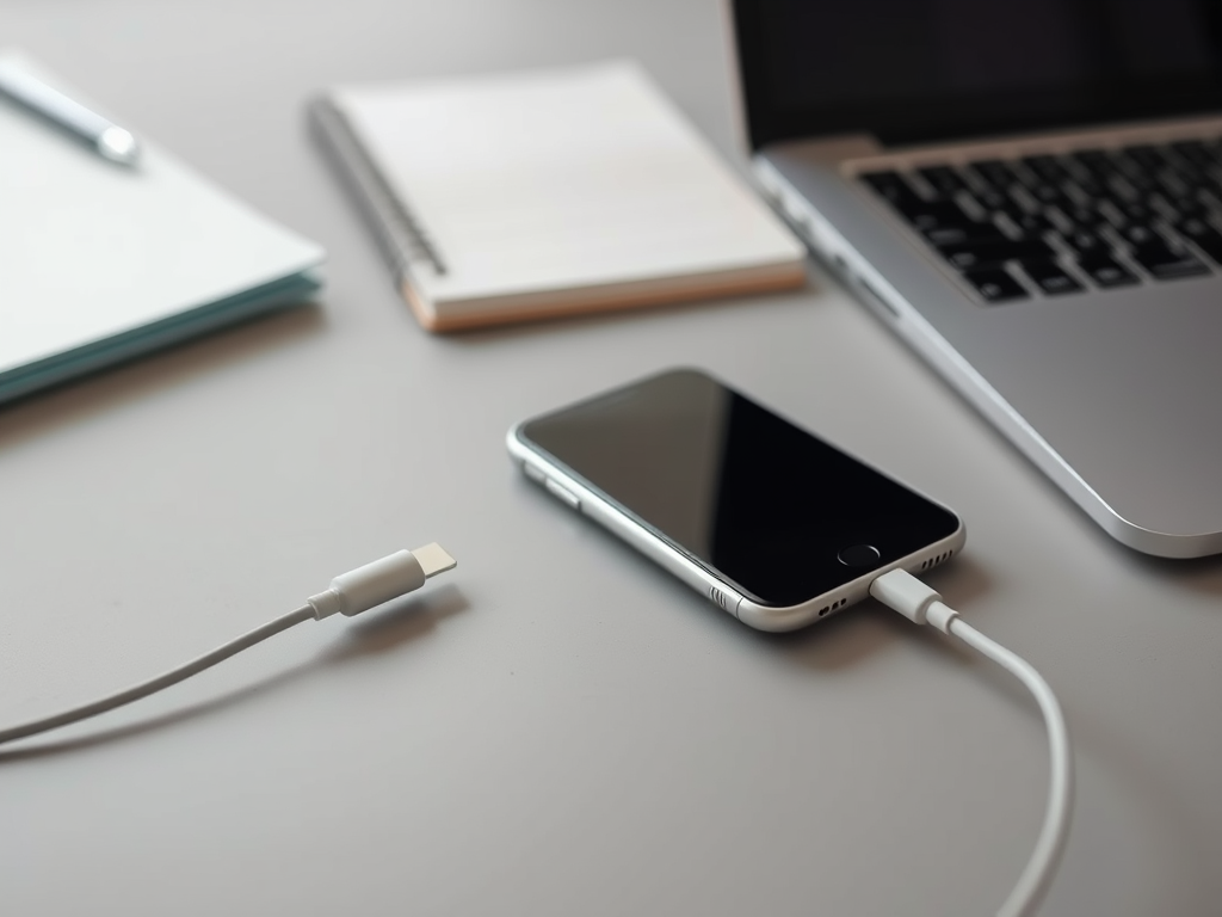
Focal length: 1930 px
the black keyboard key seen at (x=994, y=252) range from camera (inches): 25.7
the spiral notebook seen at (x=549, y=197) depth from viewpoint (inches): 28.1
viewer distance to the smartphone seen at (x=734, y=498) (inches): 21.6
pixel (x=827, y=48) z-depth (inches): 28.5
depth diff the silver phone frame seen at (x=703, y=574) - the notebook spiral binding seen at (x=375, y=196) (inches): -7.2
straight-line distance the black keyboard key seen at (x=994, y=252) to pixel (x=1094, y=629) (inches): 6.7
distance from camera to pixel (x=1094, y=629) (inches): 20.9
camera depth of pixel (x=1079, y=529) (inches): 22.3
